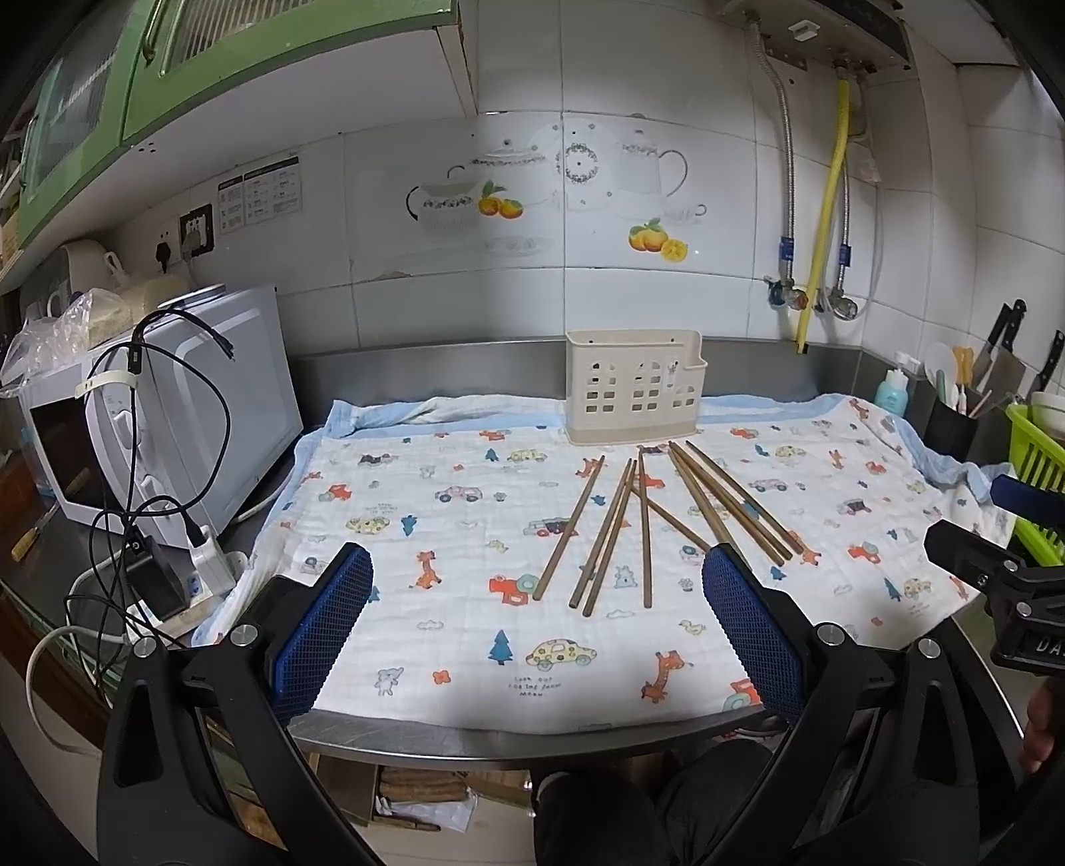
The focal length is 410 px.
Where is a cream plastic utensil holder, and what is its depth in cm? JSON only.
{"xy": [634, 386], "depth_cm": 51.8}
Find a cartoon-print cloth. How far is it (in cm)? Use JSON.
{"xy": [460, 515], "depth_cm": 42.4}
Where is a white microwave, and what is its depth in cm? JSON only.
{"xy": [186, 443], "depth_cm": 31.0}
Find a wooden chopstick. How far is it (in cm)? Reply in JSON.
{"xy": [571, 527], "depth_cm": 40.1}
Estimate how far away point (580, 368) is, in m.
0.502
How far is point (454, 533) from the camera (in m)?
0.399
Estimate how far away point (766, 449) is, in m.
0.529
